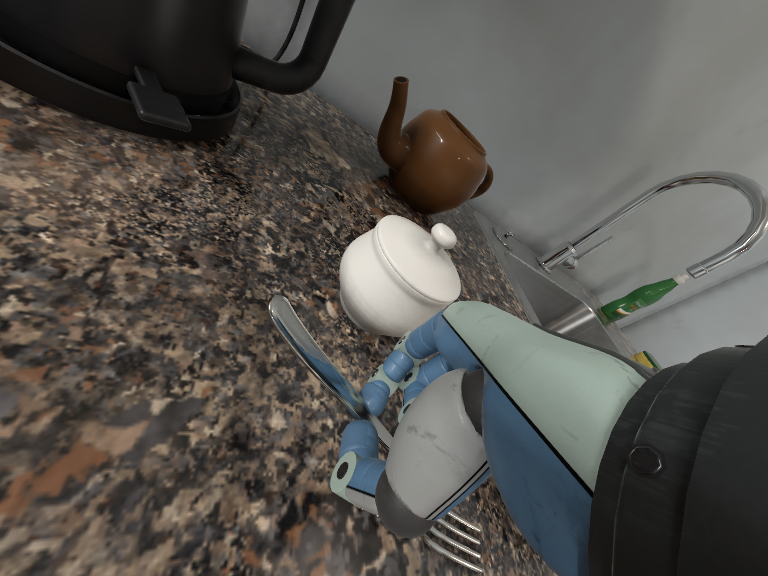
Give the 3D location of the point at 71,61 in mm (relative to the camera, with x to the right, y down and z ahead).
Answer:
(-180, -130, 169)

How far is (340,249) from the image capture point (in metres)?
0.272

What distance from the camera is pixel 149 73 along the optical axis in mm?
184

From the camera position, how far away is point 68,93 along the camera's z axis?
0.562 ft

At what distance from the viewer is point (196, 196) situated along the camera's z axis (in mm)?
204

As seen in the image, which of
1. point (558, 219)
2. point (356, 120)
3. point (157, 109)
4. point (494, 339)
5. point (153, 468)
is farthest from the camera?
point (558, 219)

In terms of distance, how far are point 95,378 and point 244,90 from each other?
0.337 meters

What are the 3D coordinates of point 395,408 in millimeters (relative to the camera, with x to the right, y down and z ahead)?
(8, 84, 205)

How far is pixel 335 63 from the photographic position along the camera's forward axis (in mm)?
445

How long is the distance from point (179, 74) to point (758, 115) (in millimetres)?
1007

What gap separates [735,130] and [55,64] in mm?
1051

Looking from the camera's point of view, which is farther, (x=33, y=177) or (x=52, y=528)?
(x=33, y=177)

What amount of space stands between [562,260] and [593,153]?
9.59 inches

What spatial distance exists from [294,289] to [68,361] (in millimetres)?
115

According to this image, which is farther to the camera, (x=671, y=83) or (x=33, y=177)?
(x=671, y=83)

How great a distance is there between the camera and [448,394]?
0.242 ft

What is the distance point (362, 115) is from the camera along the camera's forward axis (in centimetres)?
50.6

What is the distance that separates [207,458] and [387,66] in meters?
0.538

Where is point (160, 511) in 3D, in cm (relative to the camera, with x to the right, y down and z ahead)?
(-8.3, 8.3, 10.9)

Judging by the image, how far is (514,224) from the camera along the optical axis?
747mm

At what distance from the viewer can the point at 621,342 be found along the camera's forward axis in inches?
33.86

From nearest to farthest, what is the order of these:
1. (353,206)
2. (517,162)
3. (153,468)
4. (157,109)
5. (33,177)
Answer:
(153,468) < (33,177) < (157,109) < (353,206) < (517,162)

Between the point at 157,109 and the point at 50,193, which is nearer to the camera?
the point at 50,193
